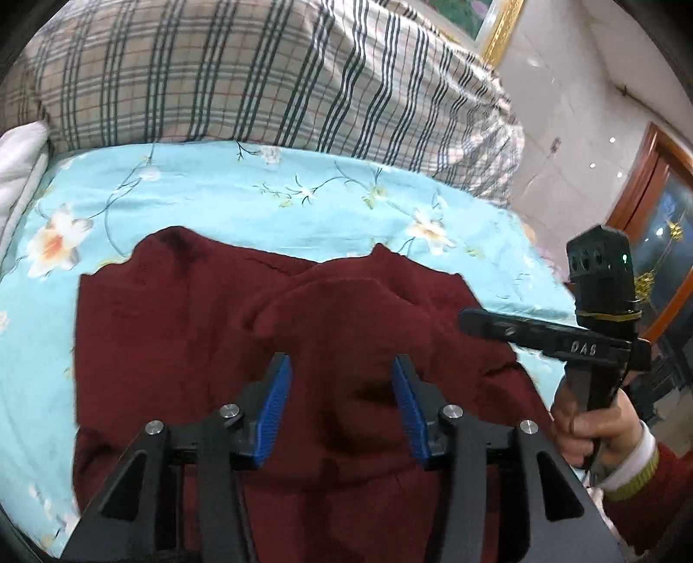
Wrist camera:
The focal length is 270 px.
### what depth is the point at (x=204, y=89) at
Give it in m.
Close to 0.277 metres.

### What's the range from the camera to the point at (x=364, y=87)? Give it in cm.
The depth is 38.4 centimetres.

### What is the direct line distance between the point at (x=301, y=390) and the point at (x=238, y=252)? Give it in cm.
They're about 15.4 centimetres apart.

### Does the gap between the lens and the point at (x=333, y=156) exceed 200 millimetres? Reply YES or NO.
YES

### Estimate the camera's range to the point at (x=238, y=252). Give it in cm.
I'd estimate 25.2 centimetres.

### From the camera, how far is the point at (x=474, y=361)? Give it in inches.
Around 11.0 inches.

